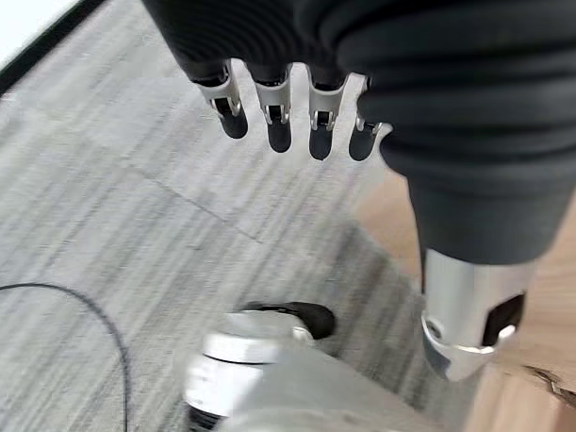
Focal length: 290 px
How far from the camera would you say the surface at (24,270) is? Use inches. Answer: 22.4
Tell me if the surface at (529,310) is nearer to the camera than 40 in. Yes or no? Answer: Yes.
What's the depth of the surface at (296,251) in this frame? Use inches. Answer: 24.0
